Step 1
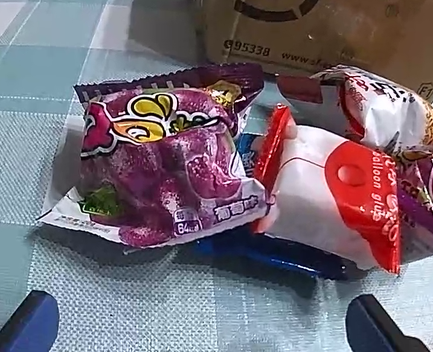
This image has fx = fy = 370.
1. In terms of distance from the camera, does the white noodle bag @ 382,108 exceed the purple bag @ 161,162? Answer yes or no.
yes
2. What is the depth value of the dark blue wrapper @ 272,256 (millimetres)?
146 mm
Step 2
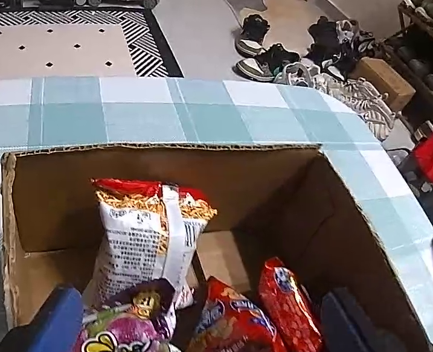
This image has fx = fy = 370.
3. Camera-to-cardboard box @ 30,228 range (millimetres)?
210 mm
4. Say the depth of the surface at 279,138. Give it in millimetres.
410 mm
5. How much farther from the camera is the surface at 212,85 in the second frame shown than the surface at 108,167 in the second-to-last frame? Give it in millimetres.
298 mm
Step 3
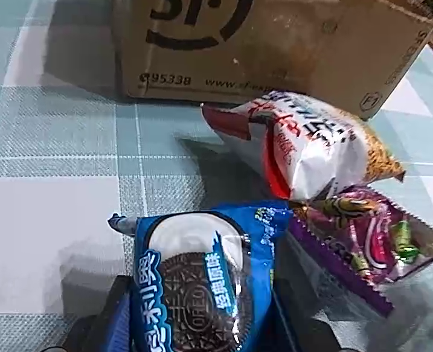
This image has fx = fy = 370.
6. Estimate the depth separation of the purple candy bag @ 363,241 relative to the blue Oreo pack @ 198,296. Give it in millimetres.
43 mm
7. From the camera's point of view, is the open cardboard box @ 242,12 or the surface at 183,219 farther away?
the open cardboard box @ 242,12
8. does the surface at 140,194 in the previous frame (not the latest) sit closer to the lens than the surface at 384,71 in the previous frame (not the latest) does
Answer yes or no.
yes
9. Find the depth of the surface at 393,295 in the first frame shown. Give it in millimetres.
166 mm
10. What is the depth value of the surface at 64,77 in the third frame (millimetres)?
230 mm
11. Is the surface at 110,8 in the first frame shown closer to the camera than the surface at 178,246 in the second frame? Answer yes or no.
no
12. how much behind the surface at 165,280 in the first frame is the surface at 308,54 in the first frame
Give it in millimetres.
92 mm
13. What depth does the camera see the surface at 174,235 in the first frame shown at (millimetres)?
133 mm
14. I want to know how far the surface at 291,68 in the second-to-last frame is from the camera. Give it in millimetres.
1232 mm
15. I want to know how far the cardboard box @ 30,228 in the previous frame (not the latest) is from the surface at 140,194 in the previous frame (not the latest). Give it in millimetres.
77 mm
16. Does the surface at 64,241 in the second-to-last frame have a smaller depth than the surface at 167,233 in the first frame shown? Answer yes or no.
no
